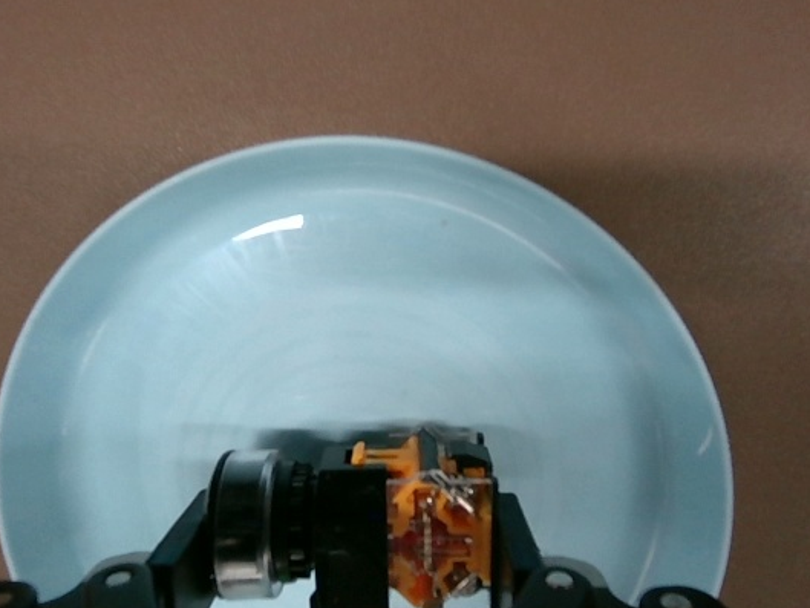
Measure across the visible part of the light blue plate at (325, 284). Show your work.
Real size ≈ 16.7 cm
Edge pixels: (10, 366), (705, 370)
Apparent size = √((705 - 10)² + (370 - 366)²) = 695 px
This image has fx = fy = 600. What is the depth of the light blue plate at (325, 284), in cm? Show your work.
Distance from the camera = focal length · real size / apparent size = 600 · 16.7 / 695 = 14.4 cm
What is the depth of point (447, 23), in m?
0.146
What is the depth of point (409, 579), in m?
0.136
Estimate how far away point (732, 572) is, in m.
0.167
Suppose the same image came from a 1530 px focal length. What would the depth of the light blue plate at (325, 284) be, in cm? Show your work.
Distance from the camera = focal length · real size / apparent size = 1530 · 16.7 / 695 = 36.8 cm
